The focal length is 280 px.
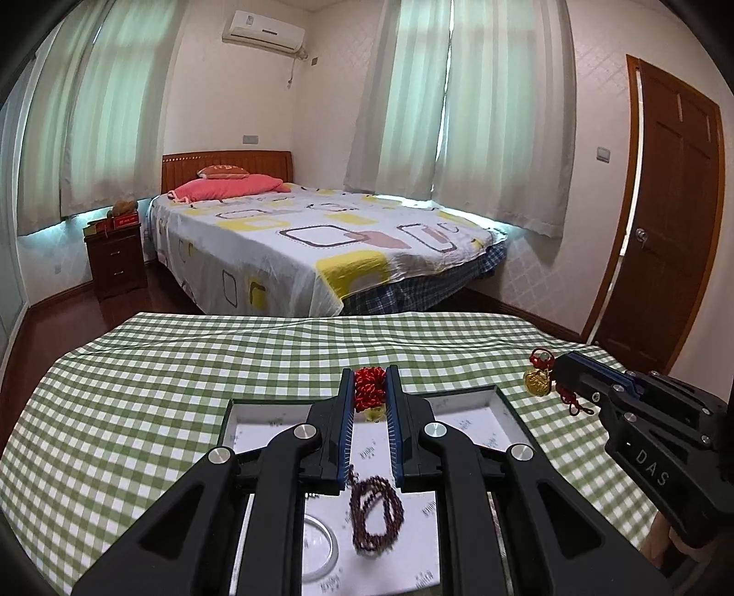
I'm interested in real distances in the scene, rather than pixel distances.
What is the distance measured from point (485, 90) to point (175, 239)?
201.1 centimetres

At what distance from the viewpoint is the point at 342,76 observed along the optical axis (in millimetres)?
1929

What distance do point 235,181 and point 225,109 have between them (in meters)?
0.902

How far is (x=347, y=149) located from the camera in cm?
216.9

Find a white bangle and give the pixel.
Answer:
(321, 550)

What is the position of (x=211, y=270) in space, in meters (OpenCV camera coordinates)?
(-0.574, -0.130, 0.892)

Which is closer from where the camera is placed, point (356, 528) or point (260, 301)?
point (356, 528)

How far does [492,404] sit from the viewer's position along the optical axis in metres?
0.338

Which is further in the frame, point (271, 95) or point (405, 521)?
point (271, 95)

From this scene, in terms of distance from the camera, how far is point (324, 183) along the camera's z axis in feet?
7.977

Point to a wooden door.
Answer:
(665, 229)

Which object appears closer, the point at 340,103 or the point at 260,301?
the point at 260,301

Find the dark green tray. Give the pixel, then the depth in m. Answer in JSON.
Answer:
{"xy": [508, 406], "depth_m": 0.309}

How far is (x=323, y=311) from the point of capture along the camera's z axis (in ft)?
1.890

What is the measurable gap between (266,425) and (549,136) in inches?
71.60

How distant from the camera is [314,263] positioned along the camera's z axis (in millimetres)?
584

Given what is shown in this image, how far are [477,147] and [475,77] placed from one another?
53.6 cm

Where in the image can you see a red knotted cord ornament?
[368, 392]

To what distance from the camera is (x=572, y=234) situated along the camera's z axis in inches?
52.88

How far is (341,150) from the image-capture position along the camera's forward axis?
7.238ft

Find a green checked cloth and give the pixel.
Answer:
(138, 413)

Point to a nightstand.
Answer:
(115, 262)

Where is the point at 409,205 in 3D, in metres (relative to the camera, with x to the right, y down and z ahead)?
(0.277, -0.722, 1.898)
